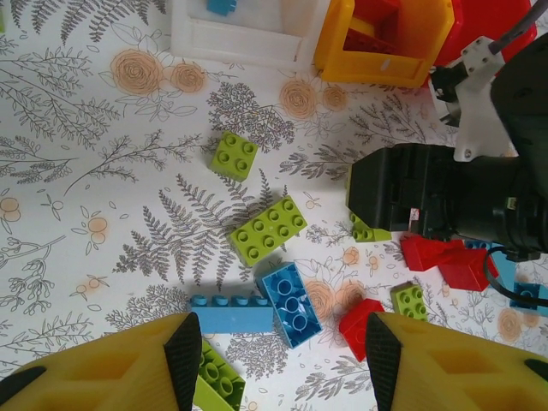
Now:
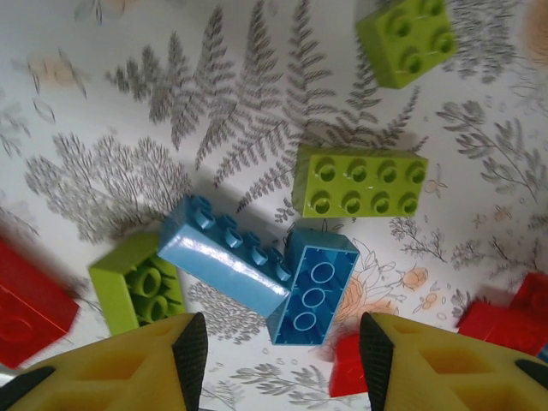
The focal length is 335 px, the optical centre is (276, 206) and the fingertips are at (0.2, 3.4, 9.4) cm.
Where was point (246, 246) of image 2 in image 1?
[232, 300]
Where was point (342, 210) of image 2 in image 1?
[266, 248]
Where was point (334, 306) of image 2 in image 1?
[307, 301]
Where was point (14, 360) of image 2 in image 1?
out of view
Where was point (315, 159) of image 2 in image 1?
[233, 235]
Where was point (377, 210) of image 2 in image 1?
[283, 236]
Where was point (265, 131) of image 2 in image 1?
[203, 241]
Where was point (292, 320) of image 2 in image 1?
[291, 326]
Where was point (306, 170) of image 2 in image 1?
[235, 244]
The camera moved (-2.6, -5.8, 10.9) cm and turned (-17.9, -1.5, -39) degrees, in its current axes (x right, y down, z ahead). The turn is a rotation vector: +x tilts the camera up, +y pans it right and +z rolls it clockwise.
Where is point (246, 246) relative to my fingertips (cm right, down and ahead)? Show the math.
In image 1: (232, 300)
Lens distortion: small
With the camera's turn undone = (232, 300) rotated by (17.9, 1.5, 39) degrees = (227, 156)
Shift in y = 156 − 246 = -90 px
Pixels from centre = 156 − 206 = -50 px
Depth = (focal length × move down − pixels from centre × move ahead) ÷ shift = (335 × (-5.8) − (-50) × 10.9) ÷ (-90) = (-1943 − (-545)) ÷ (-90) = -1398 ÷ (-90) = 15.5 cm
Right of the camera = (x − centre x) × depth ÷ focal length = (246 − 276) × 15.5 ÷ 335 = -1.4 cm
Down from the camera = (y − centre y) × depth ÷ focal length = (246 − 206) × 15.5 ÷ 335 = 1.9 cm
Offset = (right, down, depth) − fingertips = (-1.4, 1.9, 15.5) − (0.2, 3.4, 9.4) = (-1.6, -1.5, 6.1) cm
Would the fingertips close on that exact spot? no
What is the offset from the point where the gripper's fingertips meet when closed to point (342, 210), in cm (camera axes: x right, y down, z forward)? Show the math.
In image 1: (266, 248)
Lens distortion: small
With the camera's turn undone = (266, 248) rotated by (17.9, 1.5, 39) degrees = (284, 137)
Shift in y = 137 − 210 = -73 px
Pixels from centre = 137 − 206 = -69 px
Depth = (focal length × move down − pixels from centre × move ahead) ÷ shift = (335 × (-5.8) − (-69) × 10.9) ÷ (-73) = (-1943 − (-752.1)) ÷ (-73) = -1190.9 ÷ (-73) = 16.3 cm
Right of the camera = (x − centre x) × depth ÷ focal length = (342 − 276) × 16.3 ÷ 335 = 3.2 cm
Down from the camera = (y − centre y) × depth ÷ focal length = (210 − 206) × 16.3 ÷ 335 = 0.2 cm
Offset = (right, down, depth) − fingertips = (3.2, 0.2, 16.3) − (0.2, 3.4, 9.4) = (3.0, -3.2, 6.9) cm
Would the fingertips close on that exact spot? no
